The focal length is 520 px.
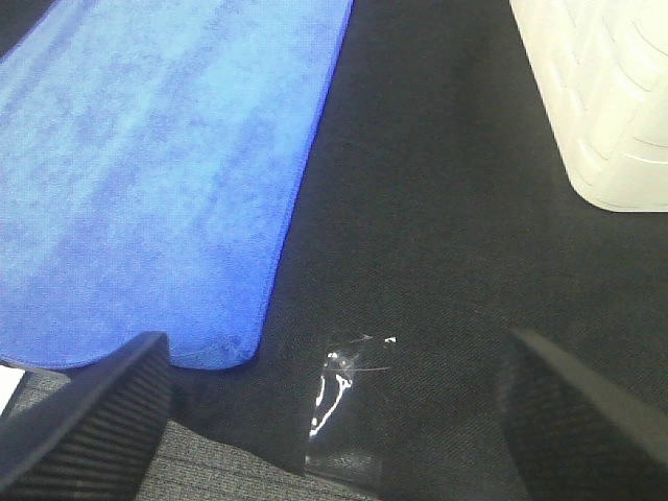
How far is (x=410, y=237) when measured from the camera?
15.93 inches

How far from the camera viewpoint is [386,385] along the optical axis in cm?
34.2

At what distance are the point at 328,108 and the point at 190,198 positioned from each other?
6.07 inches

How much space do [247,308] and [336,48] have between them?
0.976 feet

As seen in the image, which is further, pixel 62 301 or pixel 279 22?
pixel 279 22

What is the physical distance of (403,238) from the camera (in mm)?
404

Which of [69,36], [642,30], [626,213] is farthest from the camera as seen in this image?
[69,36]

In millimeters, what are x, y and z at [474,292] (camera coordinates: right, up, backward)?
(101, -44, -378)

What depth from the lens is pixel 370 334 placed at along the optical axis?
0.36m

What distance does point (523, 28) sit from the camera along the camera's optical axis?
0.53 m

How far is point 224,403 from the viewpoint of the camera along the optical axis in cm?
33.6

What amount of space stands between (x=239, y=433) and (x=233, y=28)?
40.7 cm

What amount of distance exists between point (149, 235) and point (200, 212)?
42 millimetres

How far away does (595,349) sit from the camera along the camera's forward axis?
355 millimetres

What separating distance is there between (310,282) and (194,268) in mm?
87

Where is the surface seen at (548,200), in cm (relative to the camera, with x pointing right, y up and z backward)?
(17.3, 2.5, -42.3)

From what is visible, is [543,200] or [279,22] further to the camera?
[279,22]

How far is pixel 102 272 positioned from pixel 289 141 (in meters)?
0.19

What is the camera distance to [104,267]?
0.39 meters

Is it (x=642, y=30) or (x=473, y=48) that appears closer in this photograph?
(x=642, y=30)

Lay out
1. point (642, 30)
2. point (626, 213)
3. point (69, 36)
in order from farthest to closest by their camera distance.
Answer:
point (69, 36) > point (626, 213) > point (642, 30)

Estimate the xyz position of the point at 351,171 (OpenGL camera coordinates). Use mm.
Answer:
(14, 51, -442)

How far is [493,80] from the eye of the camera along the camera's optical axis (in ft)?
1.65
